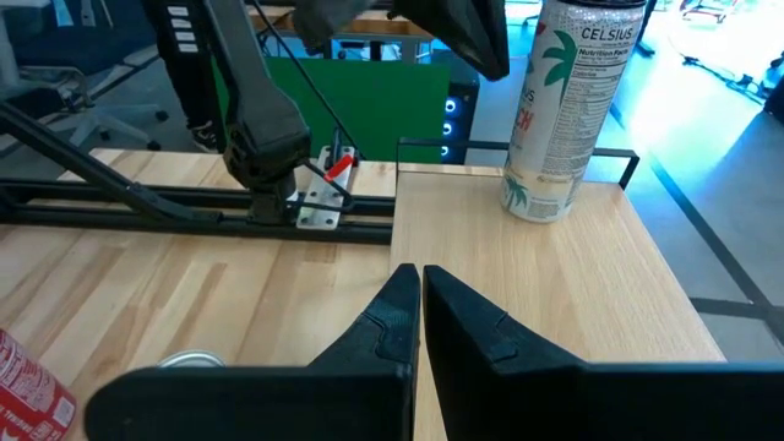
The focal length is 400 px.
- If the red Coca-Cola can located at (37,402) slides left in the image, does the sideways gap between it and the white canned beverage located at (586,28) get smaller?
- no
- If this photo were printed on clear film and viewed from the back, would the white canned beverage located at (586,28) be on the right or left of the red Coca-Cola can located at (37,402)?
- left
